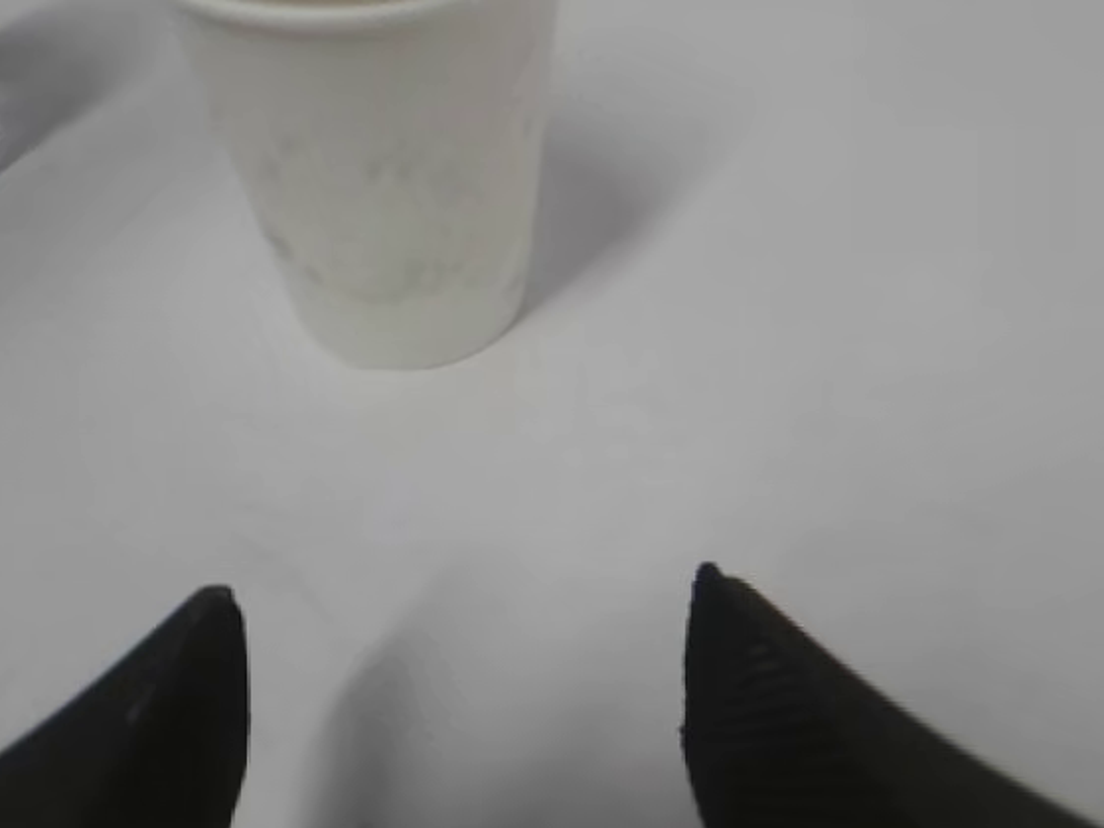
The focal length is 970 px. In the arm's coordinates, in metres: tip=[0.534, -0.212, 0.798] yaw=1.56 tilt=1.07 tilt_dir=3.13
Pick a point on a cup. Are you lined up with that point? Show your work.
Cup: at (397, 188)
Where the gripper would land if lowered straight down: (464, 776)
Gap right in the image ≈ -0.010 m
Gap up in the image ≈ 0.077 m
Image right, in the arm's axes = (cos(yaw), sin(yaw)) = (cos(1.56), sin(1.56)) = (0.011, 1.000)
Image up, in the arm's axes = (-sin(yaw), cos(yaw)) = (-1.000, 0.011)
Move = gap right × image right + gap up × image up = -0.010 × (0.011, 1.000) + 0.077 × (-1.000, 0.011) = (-0.077, -0.009) m
Target = tip + move = (0.534, -0.212) + (-0.077, -0.009) = (0.457, -0.221) m
Length of the move = √((-0.077)² + (-0.009)²) = 0.078 m
Lined up (within 0.02 m)? 0.078 ≥ 0.02, so no
